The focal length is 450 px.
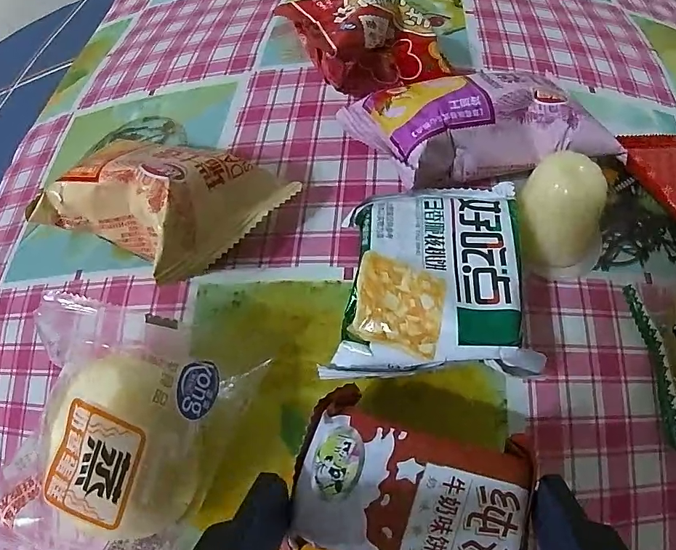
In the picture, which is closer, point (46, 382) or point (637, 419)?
point (637, 419)

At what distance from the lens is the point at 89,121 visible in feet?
0.77

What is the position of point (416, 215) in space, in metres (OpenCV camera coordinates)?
(0.025, -0.020, 0.143)

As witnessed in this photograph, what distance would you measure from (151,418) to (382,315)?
0.07 metres

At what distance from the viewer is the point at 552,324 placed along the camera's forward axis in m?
0.15

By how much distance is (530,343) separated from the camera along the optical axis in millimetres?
146

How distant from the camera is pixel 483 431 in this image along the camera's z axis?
0.13 m

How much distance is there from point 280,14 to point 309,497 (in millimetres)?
206

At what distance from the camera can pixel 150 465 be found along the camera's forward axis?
103mm

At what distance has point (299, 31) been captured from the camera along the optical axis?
194 mm

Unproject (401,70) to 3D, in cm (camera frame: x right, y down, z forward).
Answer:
(2.5, -9.4, 18.8)

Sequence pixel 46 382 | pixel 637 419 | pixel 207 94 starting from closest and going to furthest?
pixel 637 419, pixel 46 382, pixel 207 94

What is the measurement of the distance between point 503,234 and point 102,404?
0.13m

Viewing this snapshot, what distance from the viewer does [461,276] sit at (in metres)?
0.13

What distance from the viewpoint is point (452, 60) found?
218mm

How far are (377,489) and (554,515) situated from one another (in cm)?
4.5

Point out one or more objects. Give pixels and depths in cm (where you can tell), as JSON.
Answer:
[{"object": "orange packet", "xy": [161, 209], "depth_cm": 13.7}, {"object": "clear bun packet", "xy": [118, 441]}, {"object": "purple packet", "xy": [481, 118], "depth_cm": 15.0}, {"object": "cream jelly cup", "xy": [561, 209], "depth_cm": 13.9}, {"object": "red-brown milk biscuit packet", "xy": [408, 507], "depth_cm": 9.9}, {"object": "white-green cracker packet", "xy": [437, 281], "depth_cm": 13.1}]

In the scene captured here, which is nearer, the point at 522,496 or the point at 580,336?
the point at 522,496
